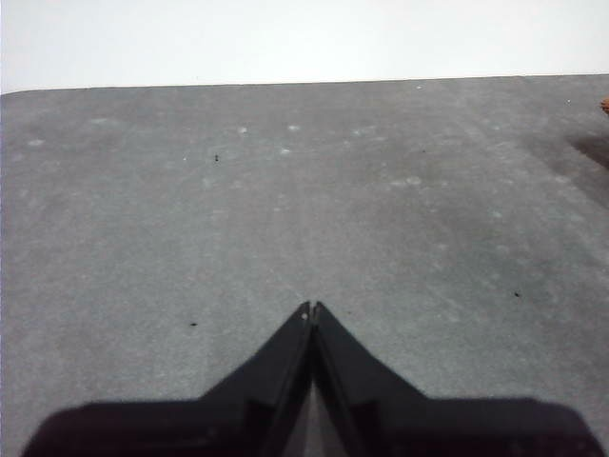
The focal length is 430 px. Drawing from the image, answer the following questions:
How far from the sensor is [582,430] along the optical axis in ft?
0.173

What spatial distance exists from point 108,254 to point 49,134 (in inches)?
10.96

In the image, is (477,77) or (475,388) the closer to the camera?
(475,388)

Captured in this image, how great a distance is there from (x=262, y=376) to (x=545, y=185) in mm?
425

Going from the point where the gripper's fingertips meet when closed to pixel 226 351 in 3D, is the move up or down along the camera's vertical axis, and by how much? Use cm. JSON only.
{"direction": "down", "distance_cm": 4.5}

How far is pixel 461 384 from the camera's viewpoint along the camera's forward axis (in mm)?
238

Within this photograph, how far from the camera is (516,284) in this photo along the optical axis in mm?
307

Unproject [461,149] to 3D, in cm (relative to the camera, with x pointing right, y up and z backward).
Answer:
(17.2, 9.3, -50.0)

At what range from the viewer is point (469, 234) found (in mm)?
356

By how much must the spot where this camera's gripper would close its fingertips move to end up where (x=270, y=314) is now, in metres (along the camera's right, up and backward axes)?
(-0.026, -0.028, -0.147)

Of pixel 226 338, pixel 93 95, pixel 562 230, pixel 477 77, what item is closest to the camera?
pixel 226 338

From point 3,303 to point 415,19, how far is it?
2.160 feet

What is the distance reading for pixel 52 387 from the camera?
0.766 ft

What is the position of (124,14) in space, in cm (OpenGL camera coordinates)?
(-26.9, 30.8, -62.4)

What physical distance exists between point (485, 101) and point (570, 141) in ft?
0.507

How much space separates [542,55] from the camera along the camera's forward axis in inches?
29.24

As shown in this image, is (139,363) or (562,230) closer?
(139,363)

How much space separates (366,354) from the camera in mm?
97

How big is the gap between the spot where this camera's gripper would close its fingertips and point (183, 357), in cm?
14.7

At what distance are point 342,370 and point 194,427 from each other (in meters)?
0.041

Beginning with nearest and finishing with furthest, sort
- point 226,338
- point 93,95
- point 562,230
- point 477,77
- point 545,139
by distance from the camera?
point 226,338, point 562,230, point 545,139, point 93,95, point 477,77

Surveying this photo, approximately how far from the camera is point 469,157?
480 millimetres

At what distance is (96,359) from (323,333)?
0.643 ft

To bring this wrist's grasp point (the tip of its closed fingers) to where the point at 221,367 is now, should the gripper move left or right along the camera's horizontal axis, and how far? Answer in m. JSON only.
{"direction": "left", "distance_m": 0.051}

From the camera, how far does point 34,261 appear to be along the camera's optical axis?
0.322m

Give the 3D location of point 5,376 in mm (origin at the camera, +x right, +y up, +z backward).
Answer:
(-169, -81, -238)

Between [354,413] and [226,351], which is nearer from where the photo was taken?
[354,413]
